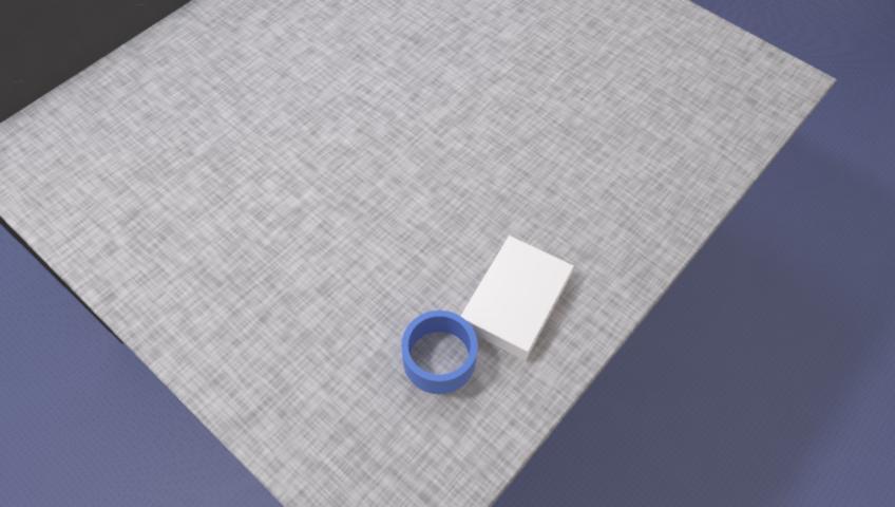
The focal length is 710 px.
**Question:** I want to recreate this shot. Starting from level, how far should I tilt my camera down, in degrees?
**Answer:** 60°

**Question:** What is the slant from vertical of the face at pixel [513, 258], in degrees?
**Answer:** 90°

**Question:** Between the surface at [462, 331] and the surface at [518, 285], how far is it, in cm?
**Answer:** 10 cm

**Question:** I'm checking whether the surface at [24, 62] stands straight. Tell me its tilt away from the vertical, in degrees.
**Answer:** 0°

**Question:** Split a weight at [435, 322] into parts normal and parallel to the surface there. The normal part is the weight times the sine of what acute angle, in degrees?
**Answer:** 0°

